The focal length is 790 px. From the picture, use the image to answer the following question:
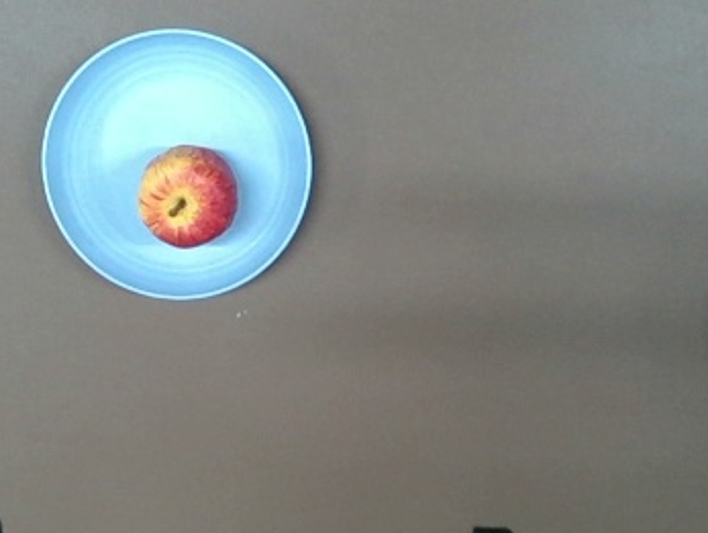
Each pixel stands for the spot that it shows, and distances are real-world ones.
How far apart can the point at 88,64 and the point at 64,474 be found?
0.336 m

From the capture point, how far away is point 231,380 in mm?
638

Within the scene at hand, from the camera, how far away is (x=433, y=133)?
2.009 feet

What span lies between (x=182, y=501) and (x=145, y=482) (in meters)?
0.035

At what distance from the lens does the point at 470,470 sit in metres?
0.671

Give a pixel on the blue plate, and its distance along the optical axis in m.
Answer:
(98, 215), 0.595 m

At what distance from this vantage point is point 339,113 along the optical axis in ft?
1.979

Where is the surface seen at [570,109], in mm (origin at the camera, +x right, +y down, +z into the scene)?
(163, -120, 618)

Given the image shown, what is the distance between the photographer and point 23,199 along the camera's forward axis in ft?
1.954

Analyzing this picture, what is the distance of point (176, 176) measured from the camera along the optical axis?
21.19 inches

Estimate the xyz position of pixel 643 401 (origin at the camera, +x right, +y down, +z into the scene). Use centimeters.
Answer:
(23.7, 11.1, 67.1)

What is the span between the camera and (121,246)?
0.599 meters

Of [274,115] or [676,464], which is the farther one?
[676,464]

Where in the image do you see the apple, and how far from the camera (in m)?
(186,197), 0.543 m

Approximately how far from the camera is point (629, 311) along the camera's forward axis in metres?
0.654

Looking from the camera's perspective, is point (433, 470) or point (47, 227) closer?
point (47, 227)

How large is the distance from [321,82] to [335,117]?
2.8 cm

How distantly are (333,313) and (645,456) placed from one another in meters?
0.291
